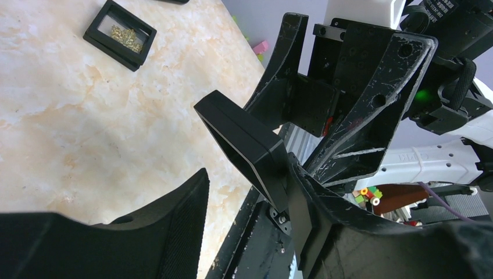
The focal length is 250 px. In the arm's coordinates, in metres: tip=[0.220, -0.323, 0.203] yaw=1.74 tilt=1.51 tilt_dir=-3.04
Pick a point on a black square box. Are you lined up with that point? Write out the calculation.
Black square box: at (118, 33)
Going straight down, the gripper lands at: (250, 172)
Offset right in the picture ≈ -0.077 m
Offset up in the picture ≈ 0.233 m
Picture right, in the arm's axes = (cos(yaw), sin(yaw)) = (cos(1.74), sin(1.74)) = (-0.168, 0.986)
Picture up, in the arm's axes = (-sin(yaw), cos(yaw)) = (-0.986, -0.168)
Move = offset right × picture right + offset up × picture up = -0.077 × (-0.168, 0.986) + 0.233 × (-0.986, -0.168) = (-0.217, -0.115) m
Goal = tip + move = (0.220, -0.323) + (-0.217, -0.115) = (0.003, -0.438) m
Length of the move = √((-0.217)² + (-0.115)²) = 0.246 m
Lined up (within 0.02 m)? 0.246 ≥ 0.02, so no
